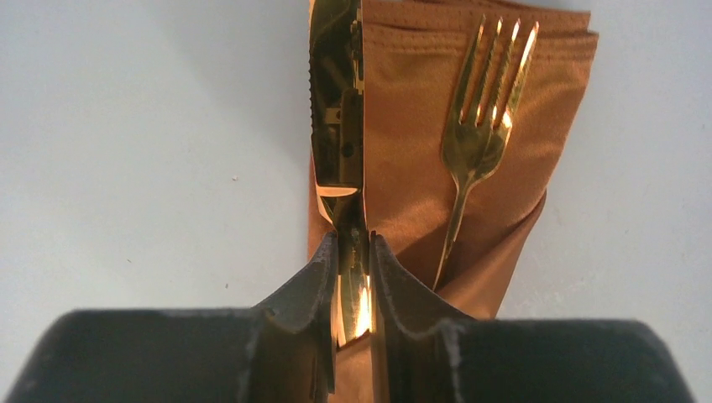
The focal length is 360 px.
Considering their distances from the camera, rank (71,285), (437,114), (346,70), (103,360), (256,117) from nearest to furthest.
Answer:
1. (103,360)
2. (346,70)
3. (437,114)
4. (256,117)
5. (71,285)

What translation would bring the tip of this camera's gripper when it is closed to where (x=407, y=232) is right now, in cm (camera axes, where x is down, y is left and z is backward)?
(-0.4, -2.3, -0.8)

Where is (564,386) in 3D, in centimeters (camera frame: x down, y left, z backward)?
(1.5, -1.7, -2.9)

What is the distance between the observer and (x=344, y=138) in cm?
12.2

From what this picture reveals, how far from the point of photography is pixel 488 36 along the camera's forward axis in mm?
122

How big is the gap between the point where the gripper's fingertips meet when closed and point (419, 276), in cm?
3.6

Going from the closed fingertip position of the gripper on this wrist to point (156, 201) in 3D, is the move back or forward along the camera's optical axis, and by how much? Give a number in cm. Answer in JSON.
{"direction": "forward", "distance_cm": 3.0}

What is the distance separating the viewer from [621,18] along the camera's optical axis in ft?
0.427

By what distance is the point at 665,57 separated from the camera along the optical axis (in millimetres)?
133

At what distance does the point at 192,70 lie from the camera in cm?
15.6

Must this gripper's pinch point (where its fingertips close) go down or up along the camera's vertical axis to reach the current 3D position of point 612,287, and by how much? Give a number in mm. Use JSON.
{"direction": "down", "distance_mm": 23}

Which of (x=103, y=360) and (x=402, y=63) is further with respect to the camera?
(x=402, y=63)

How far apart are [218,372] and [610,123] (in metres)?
0.165

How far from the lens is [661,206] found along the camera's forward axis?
0.492ft

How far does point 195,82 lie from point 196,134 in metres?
0.023

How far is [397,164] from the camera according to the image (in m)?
0.148

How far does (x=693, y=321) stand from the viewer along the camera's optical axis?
0.165 metres

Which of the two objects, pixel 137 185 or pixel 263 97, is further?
pixel 137 185

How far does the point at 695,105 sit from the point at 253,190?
18.4 cm

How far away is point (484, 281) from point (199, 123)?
14.6cm

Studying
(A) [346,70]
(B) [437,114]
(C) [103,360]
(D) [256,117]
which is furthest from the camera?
(D) [256,117]

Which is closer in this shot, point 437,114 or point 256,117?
point 437,114

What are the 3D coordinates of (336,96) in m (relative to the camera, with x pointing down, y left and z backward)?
(-0.034, 0.007, -0.117)

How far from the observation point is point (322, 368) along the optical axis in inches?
2.68

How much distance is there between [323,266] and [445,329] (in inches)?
2.90

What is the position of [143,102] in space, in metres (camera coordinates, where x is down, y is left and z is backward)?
(-0.046, 0.099, -0.164)

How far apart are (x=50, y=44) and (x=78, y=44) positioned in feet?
0.045
